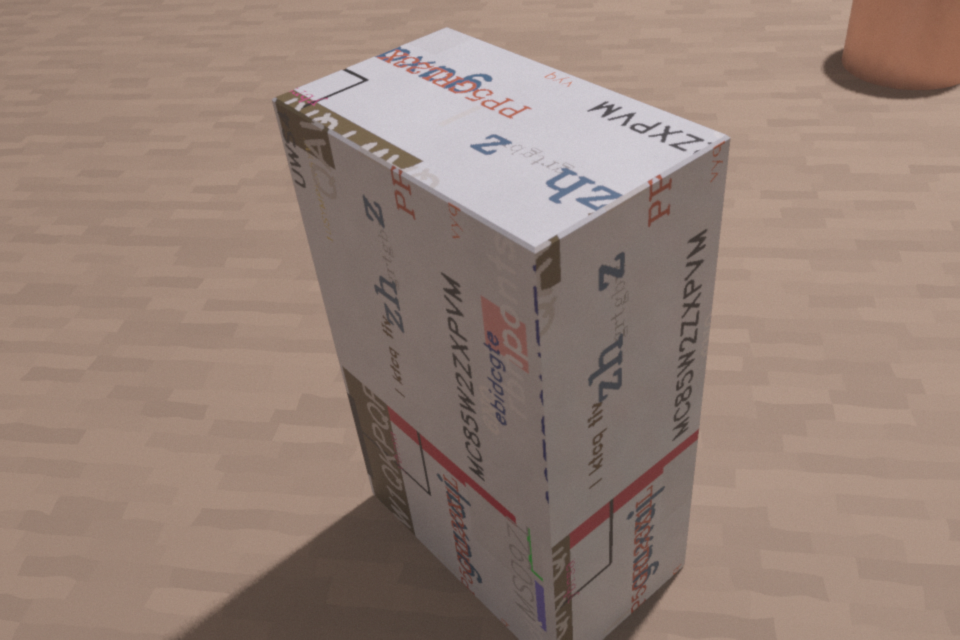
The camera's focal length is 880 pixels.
Which of the spot at pixel (473, 482) and the box at (516, 315) is at the greater distance from the camera?
spot at pixel (473, 482)

What's the additional depth of the spot at pixel (147, 412) compared with the spot at pixel (680, 622)? Give it in cm. Leave out the unit.
10

Is the camera more than 19 cm away from the spot at pixel (499, 589)? Reply YES or NO.
YES.

what is distance between the spot at pixel (433, 445) and the spot at pixel (147, 412)
Give it in cm. Leave out the unit.
18

Length of the straight line joining the box at (516, 315) and the spot at pixel (256, 142)? Give it in cm. Leave out the unit.
44

Could you estimate how far the spot at pixel (433, 445) is from the camera? Give it in cm. Leave out the unit.
27

Which is closer to the camera if you compare the spot at pixel (256, 142) and the spot at pixel (359, 402)?
spot at pixel (359, 402)

How far from the spot at pixel (499, 589) is the spot at pixel (359, 402)? Give it in cm. Leave out the unit.
8

